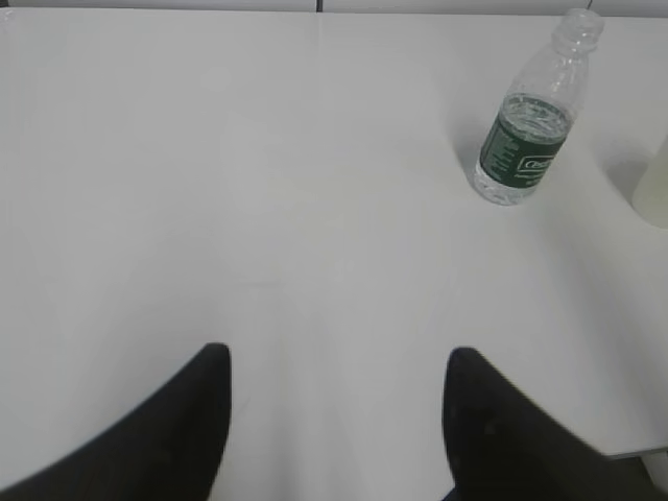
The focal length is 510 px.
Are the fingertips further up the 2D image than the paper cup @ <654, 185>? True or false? False.
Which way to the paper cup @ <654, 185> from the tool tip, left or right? The side of the gripper that the paper cup @ <654, 185> is on is the right.
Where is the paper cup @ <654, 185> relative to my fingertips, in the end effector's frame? In the end effector's frame, the offset from the fingertips to the paper cup @ <654, 185> is 27.8 cm right, 5.1 cm down and 34.2 cm forward.
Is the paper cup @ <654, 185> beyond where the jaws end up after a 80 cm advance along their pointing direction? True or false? false
